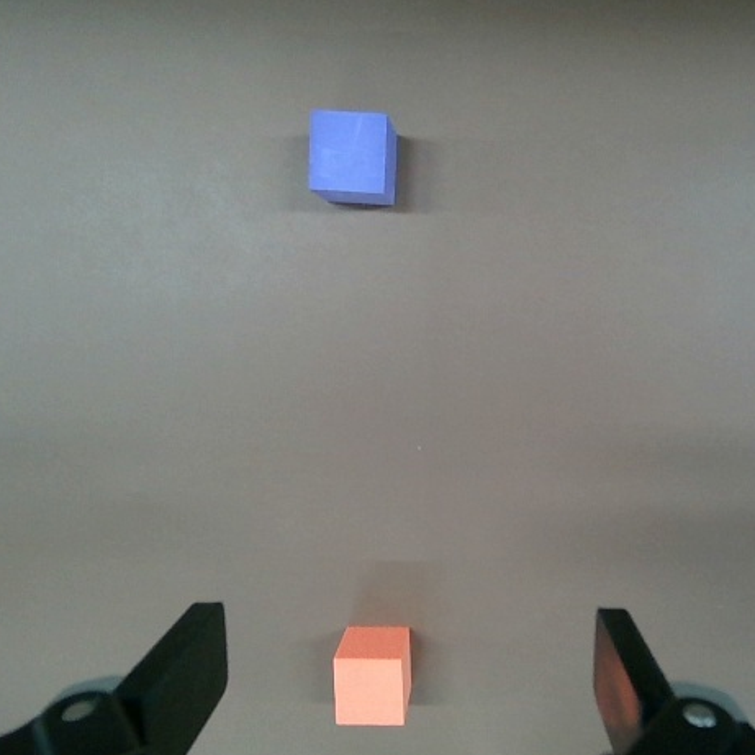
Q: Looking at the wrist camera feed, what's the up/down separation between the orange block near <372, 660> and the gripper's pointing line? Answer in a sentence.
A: In the tool frame, the up-or-down offset from the tool line to the orange block near <372, 660> is 0.218 meters down.
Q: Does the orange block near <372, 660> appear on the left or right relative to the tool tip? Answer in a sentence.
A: Compared with the jaws, the orange block near <372, 660> is off to the left.
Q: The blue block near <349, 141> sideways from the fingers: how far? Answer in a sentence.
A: The lateral offset of the blue block near <349, 141> from the gripper fingertips is 0.069 meters left.
